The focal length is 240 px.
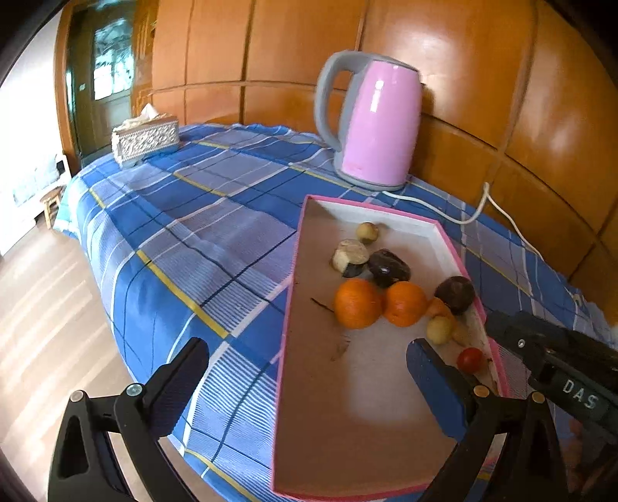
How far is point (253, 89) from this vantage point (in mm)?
585

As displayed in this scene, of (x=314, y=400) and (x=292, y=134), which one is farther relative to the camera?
(x=292, y=134)

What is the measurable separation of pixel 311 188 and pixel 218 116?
64.6 centimetres

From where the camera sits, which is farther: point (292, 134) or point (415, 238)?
point (292, 134)

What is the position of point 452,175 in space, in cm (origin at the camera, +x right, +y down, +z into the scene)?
(34.0, -21.9, 45.0)

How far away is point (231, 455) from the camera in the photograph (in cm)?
14.7

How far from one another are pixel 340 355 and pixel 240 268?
124mm

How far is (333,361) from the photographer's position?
0.558ft

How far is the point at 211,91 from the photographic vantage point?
0.648 m

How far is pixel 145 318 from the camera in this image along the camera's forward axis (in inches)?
7.32

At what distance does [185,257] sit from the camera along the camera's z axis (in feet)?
0.742

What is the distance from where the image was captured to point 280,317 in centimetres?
19.2

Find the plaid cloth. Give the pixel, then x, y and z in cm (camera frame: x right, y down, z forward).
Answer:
(185, 239), at (-13.9, -3.4, 24.7)

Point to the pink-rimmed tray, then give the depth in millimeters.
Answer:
(288,309), 164 millimeters

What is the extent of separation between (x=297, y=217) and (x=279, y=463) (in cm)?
27.1

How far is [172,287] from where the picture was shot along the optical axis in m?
0.198

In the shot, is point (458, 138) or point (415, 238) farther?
point (458, 138)

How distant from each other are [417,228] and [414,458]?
10.88 inches

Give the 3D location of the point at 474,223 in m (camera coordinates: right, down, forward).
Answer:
(0.340, -0.093, 0.390)
